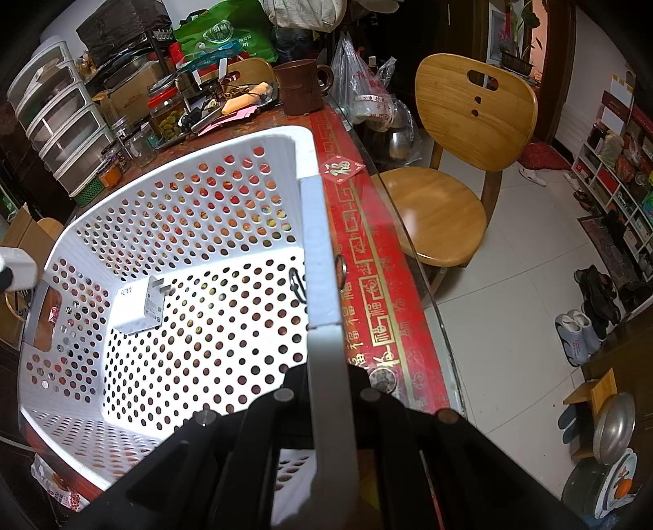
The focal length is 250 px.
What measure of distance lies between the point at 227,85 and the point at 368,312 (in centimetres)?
81.2

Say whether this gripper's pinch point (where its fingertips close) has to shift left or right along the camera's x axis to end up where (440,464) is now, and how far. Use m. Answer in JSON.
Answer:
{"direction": "right", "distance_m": 0.033}

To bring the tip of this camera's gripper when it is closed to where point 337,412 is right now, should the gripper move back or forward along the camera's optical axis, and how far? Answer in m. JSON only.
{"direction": "back", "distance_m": 0.064}

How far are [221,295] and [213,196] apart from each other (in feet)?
0.305

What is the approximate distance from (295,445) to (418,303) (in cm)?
16.6

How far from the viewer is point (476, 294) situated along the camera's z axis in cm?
96.5

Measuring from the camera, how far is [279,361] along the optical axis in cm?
18.3

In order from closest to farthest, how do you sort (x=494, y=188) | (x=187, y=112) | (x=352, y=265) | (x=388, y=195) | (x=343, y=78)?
(x=352, y=265) → (x=388, y=195) → (x=187, y=112) → (x=343, y=78) → (x=494, y=188)

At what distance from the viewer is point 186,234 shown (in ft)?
0.673

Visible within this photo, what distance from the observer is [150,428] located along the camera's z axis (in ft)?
0.529

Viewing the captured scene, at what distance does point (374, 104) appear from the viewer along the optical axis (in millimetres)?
614

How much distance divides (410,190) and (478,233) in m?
0.269

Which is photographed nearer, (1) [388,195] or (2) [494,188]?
(1) [388,195]

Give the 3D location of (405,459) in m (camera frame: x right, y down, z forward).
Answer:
(0.021, 0.047, 0.051)

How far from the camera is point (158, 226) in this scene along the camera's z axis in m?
0.193

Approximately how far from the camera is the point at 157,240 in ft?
0.676

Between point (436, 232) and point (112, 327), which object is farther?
point (436, 232)

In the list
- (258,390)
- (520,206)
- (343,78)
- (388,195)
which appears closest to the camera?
(258,390)

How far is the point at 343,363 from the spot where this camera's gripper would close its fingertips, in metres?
0.059

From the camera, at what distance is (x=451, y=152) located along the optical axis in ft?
2.251

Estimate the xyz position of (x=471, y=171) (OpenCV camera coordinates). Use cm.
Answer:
(94.3, -69.7, 130.3)

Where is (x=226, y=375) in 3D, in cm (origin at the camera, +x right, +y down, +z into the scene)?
(-7.9, 7.7, 18.2)

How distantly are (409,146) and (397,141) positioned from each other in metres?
0.056

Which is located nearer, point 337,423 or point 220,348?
point 337,423

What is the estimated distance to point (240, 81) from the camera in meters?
0.747

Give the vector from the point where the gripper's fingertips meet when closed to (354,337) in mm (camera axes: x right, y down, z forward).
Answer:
(23, 10, 68)

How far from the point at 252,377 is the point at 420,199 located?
2.494ft
